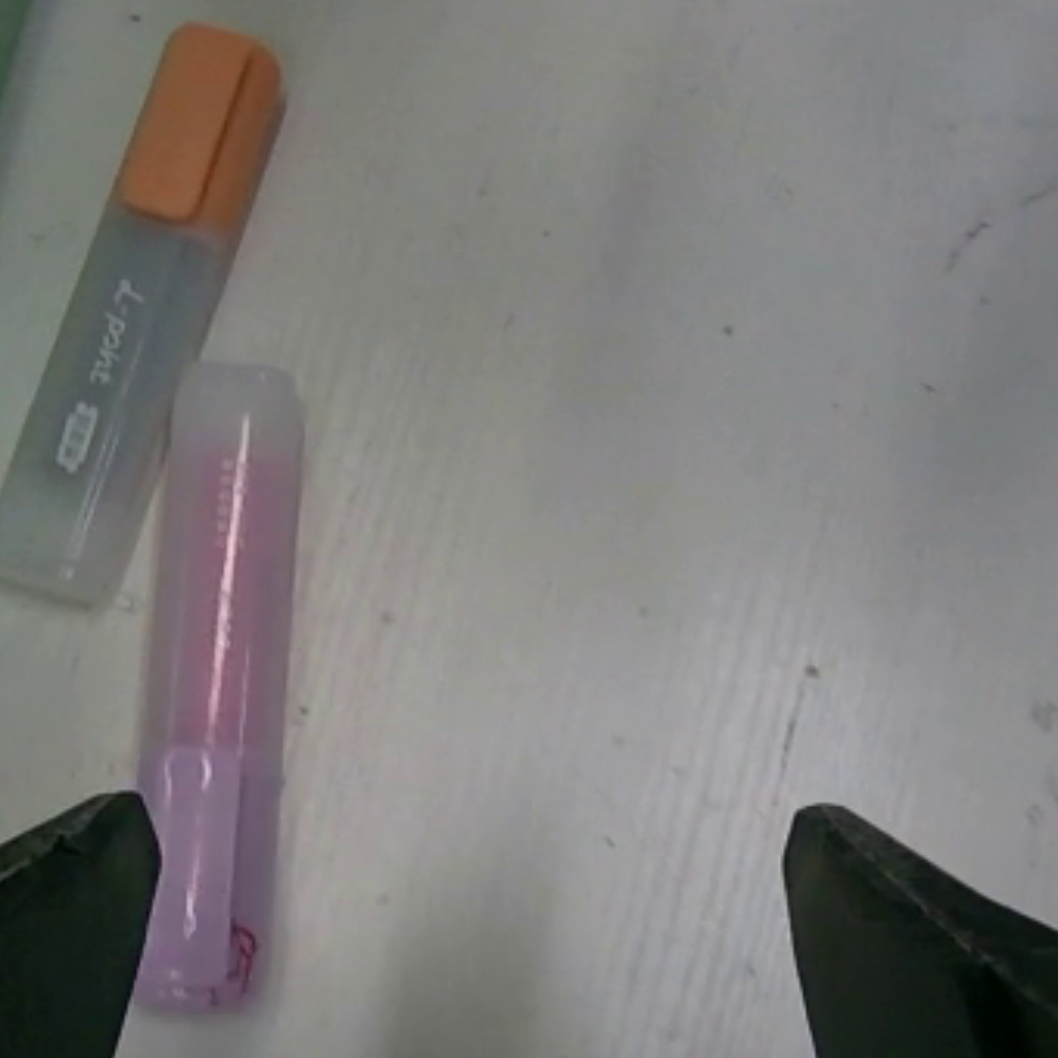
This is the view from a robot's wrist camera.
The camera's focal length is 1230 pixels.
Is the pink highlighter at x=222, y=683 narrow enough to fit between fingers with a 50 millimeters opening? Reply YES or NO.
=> YES
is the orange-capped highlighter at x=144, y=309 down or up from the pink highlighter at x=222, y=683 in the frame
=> up
